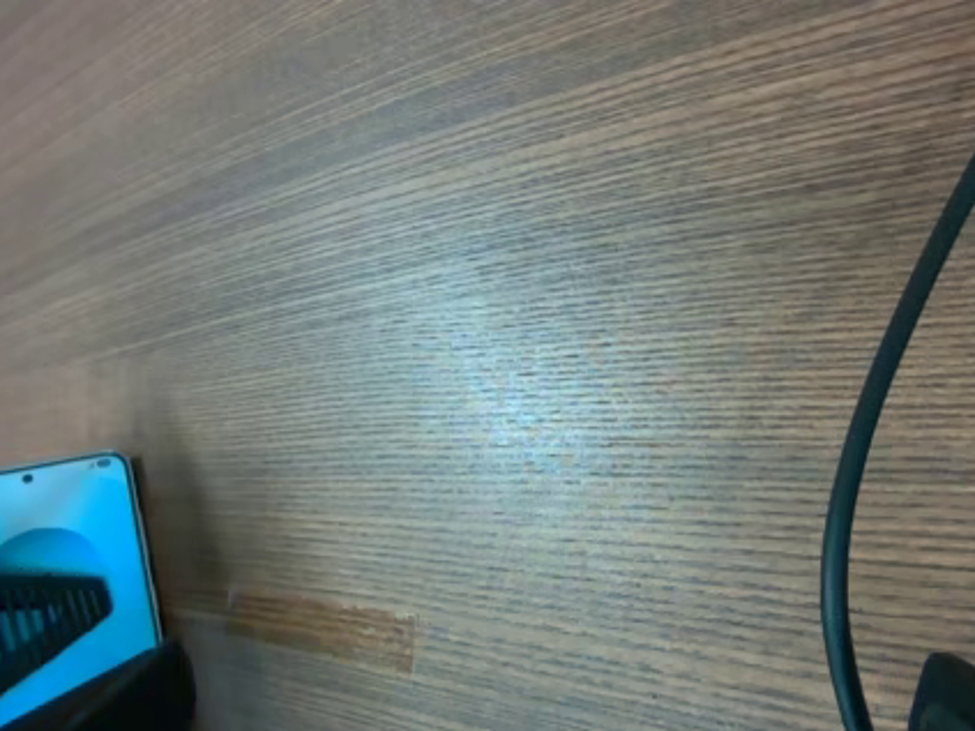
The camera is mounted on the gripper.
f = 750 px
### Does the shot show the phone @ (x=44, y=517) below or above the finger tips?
above

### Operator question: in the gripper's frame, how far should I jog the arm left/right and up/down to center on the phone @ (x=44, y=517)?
189 millimeters left, 78 millimeters down

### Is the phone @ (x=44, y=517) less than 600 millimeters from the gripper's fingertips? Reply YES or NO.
YES

